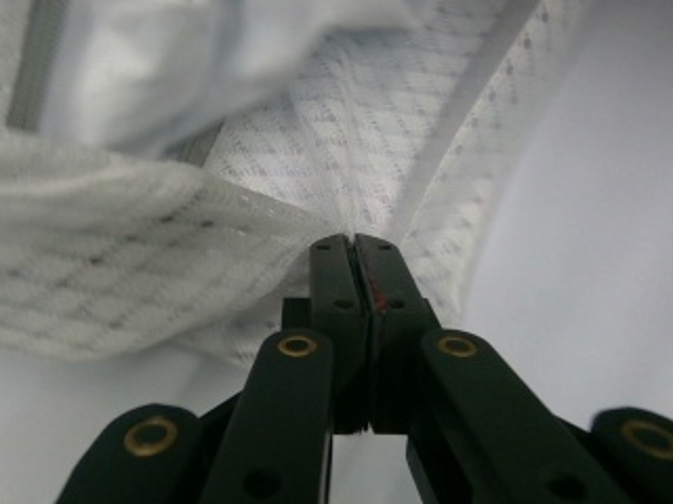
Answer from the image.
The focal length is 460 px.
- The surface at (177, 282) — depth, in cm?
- about 10.5 cm
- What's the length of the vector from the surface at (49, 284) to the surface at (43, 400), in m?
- about 0.034 m
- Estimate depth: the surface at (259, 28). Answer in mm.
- about 126 mm
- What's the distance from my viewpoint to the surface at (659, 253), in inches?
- about 5.4 in
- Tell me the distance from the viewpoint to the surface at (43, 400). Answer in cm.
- about 10.8 cm
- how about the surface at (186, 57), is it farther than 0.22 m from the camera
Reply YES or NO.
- NO
